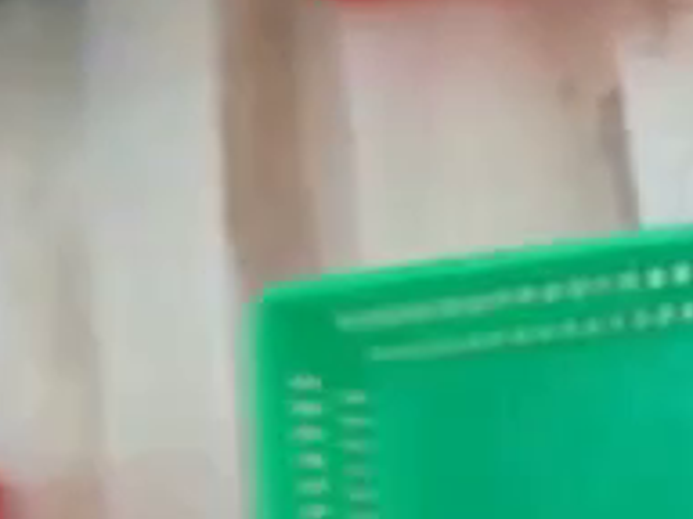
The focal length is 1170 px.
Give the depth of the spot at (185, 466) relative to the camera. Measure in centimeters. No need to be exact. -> Approx. 39 centimeters
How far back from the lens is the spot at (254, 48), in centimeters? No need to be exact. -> Approx. 43 centimeters
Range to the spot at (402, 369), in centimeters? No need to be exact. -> Approx. 35 centimeters
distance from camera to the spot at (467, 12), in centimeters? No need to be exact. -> Approx. 41 centimeters
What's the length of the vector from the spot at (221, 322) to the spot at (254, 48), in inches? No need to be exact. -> Approx. 4 inches
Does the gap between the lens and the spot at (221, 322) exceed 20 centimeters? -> Yes
